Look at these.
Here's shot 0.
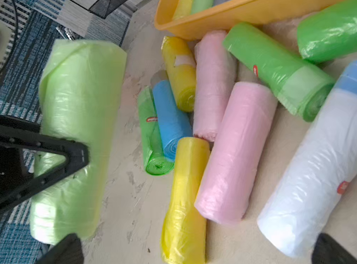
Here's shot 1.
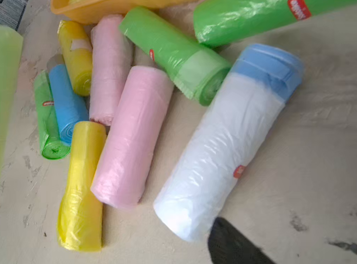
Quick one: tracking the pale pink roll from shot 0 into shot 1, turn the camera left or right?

Left

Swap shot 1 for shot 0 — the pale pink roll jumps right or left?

Right

